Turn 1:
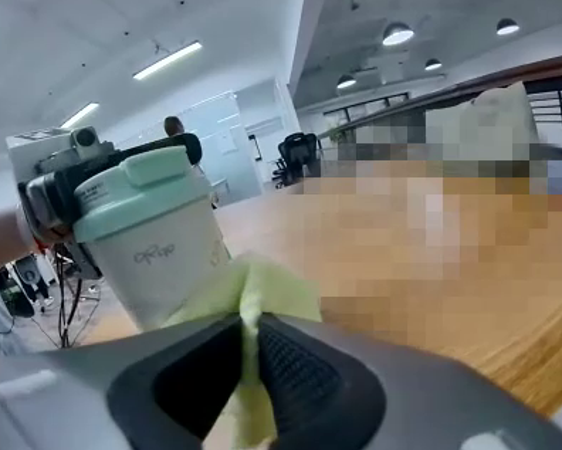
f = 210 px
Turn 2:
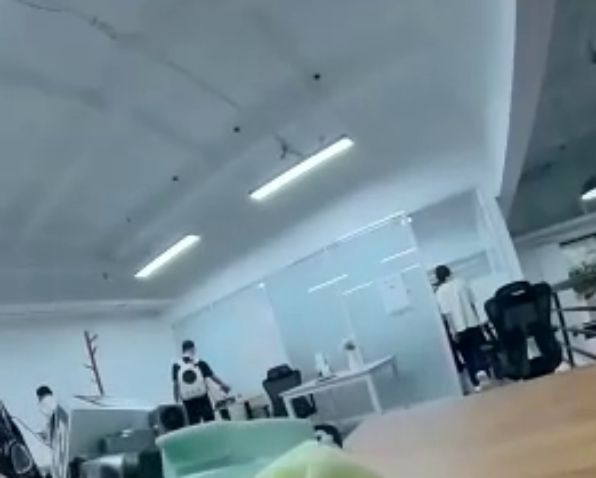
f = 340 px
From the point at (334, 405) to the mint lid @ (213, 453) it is 427.9cm.
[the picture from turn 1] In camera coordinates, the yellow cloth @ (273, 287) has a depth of 11.9cm.
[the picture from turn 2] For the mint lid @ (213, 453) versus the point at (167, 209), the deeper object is the point at (167, 209).
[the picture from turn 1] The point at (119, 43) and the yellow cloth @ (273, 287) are 448.8cm apart.
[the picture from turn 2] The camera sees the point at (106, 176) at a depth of 407.0cm.
